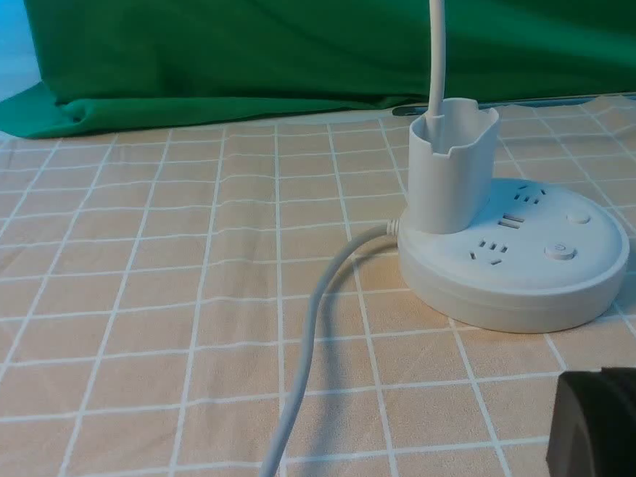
What's the distance to the surface at (377, 319) from the camera position?
36.6 centimetres
What's the distance to the surface at (566, 140) from the camera position?
54.2 centimetres
What's the distance to the surface at (424, 260) from the camera position?
36.7 centimetres
What's the distance to the surface at (74, 345) from the camera position?
36.5 centimetres
What's the distance to the surface at (426, 387) from the camera position?
32.0 centimetres
